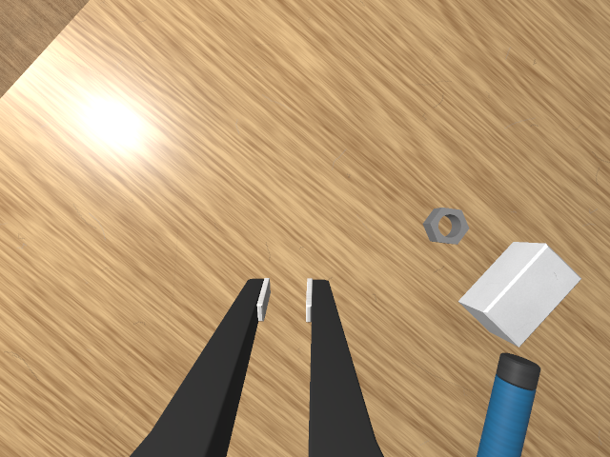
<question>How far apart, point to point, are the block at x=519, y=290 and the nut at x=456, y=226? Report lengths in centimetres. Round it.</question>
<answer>approx 4 cm</answer>
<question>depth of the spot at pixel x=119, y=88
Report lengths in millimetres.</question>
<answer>Depth: 174 mm.</answer>
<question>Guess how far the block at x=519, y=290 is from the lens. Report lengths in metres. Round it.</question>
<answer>About 0.16 m.</answer>
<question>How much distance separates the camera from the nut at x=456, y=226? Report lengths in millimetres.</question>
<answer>176 mm from the camera.</answer>
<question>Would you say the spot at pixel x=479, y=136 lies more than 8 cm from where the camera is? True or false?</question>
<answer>True.</answer>
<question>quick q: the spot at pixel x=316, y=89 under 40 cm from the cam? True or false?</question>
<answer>True.</answer>
